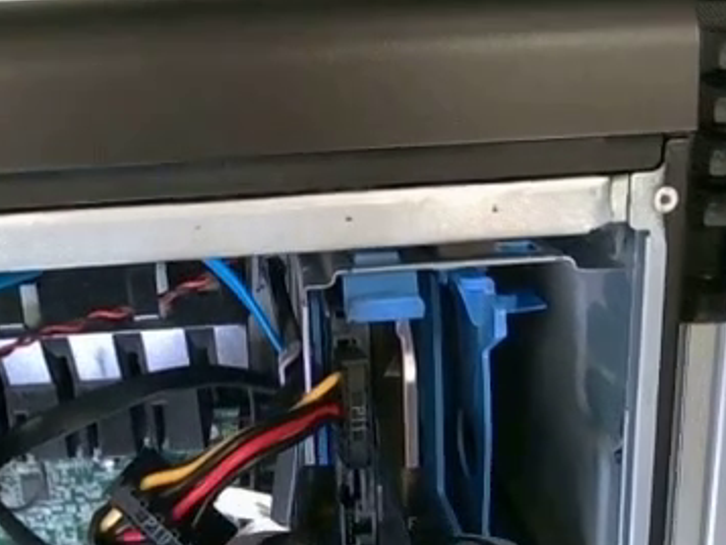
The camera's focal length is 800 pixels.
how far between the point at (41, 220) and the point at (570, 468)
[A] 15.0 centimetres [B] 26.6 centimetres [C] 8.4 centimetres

A

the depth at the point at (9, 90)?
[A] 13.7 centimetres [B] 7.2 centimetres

A

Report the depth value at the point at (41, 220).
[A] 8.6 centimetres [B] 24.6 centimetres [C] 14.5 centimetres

C

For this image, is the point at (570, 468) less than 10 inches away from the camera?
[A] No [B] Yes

B

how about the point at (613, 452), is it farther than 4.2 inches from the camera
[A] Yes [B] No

A

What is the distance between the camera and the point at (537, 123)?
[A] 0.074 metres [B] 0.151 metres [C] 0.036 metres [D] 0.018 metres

B

